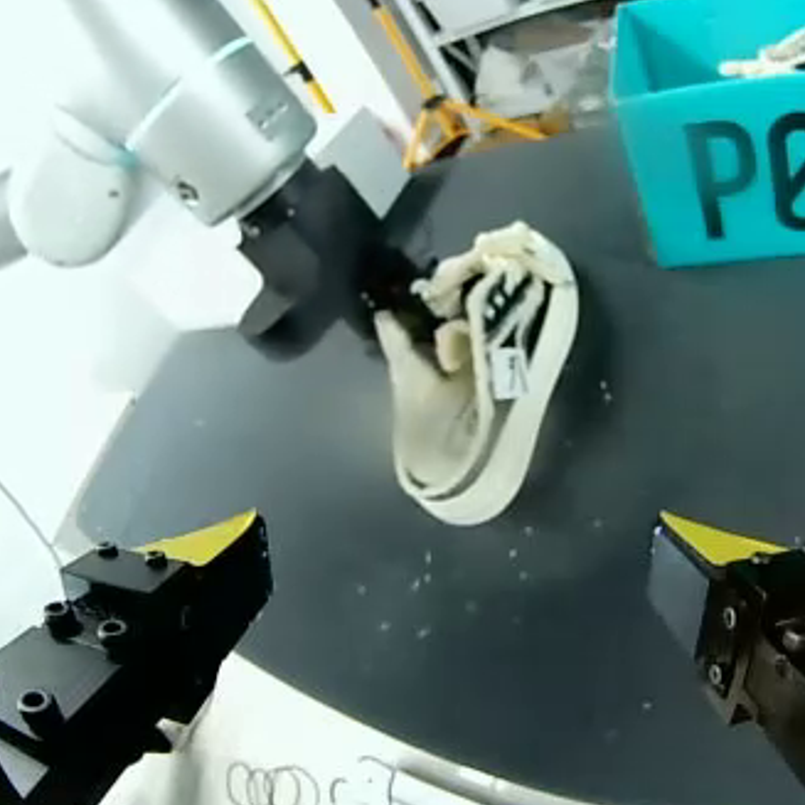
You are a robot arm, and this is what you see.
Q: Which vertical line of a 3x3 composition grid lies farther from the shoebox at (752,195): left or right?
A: left
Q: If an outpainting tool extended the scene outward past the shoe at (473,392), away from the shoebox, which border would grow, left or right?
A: left
